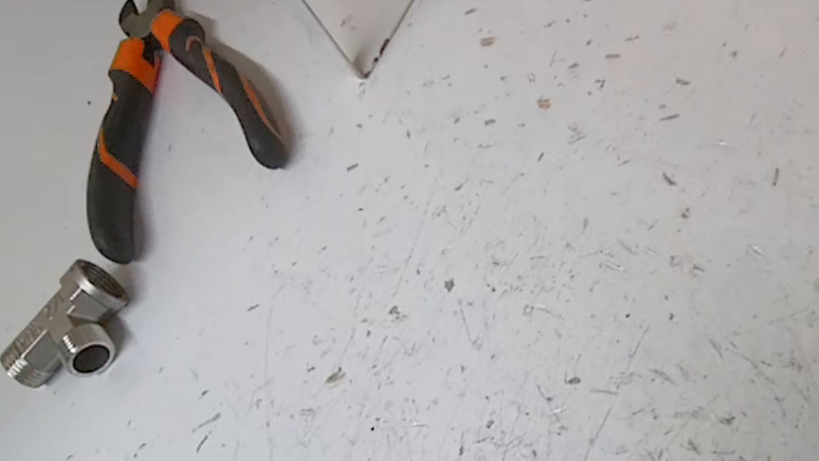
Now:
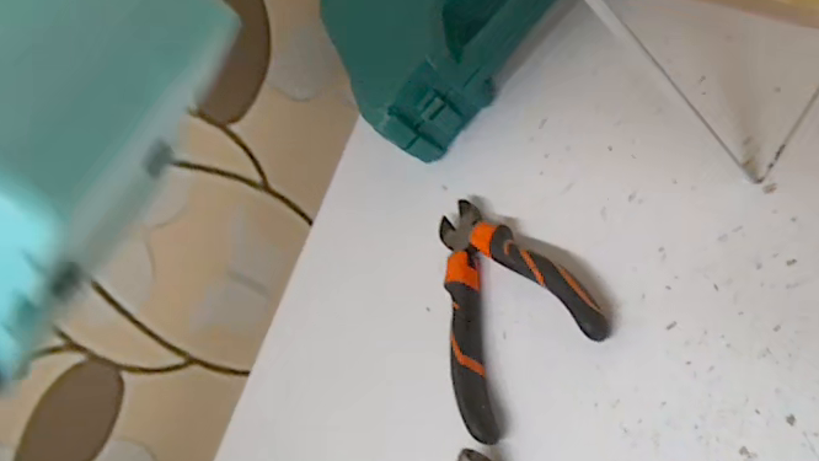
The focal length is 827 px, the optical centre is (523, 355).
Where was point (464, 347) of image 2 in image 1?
[114, 148]
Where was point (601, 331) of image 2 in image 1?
[276, 160]
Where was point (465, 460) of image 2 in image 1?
[78, 273]
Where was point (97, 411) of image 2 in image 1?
out of view
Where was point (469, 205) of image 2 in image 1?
out of view
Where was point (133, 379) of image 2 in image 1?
out of view
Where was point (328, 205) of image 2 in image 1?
out of view
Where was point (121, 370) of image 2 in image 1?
out of view
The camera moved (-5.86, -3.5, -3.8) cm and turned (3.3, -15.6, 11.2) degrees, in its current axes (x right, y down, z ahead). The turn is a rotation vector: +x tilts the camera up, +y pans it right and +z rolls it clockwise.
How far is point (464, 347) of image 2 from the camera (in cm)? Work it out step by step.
In image 1: (114, 148)
Lens distortion: small, but non-square pixels can throw off triangulation
Estimated depth ≈ 46.0 cm
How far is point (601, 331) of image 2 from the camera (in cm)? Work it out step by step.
In image 1: (276, 160)
Lens distortion: small, but non-square pixels can throw off triangulation
Estimated depth ≈ 41.6 cm
